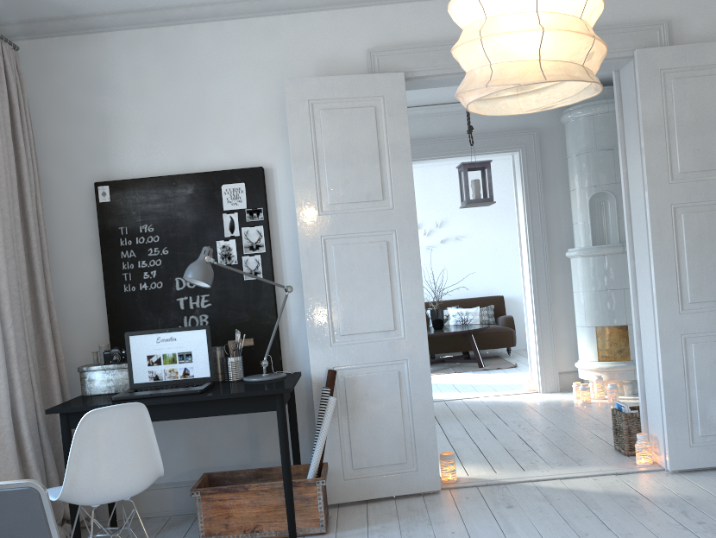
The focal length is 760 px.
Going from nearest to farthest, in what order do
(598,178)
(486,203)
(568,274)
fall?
1. (486,203)
2. (598,178)
3. (568,274)

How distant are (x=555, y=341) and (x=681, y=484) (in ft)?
11.0

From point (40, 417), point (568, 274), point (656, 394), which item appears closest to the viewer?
point (40, 417)

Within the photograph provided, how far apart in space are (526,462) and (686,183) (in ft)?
6.25

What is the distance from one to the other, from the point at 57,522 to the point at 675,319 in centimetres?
348

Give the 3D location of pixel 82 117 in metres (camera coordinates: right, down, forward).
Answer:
(-1.56, -0.86, 4.34)

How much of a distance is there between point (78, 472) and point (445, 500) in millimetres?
1986

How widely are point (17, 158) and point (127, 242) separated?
0.70 meters

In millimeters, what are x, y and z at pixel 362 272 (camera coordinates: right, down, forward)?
(26, 20, 4199)

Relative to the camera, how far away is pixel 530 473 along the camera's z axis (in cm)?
444

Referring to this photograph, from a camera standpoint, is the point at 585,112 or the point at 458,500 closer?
the point at 458,500

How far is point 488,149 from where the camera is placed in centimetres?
733

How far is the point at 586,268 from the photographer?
688cm

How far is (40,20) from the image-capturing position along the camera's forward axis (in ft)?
13.9

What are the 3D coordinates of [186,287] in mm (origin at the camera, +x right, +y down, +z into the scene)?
(-958, 102, 4263)

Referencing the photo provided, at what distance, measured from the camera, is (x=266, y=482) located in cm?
400

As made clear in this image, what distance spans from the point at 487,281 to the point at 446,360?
1.86m

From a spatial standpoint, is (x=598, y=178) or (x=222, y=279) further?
(x=598, y=178)

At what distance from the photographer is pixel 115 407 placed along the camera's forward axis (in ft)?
9.84

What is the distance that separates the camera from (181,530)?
13.0 ft

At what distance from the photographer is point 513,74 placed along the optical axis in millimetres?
1610

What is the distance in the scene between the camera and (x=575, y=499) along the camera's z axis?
3.92 metres

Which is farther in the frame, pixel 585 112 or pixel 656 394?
pixel 585 112
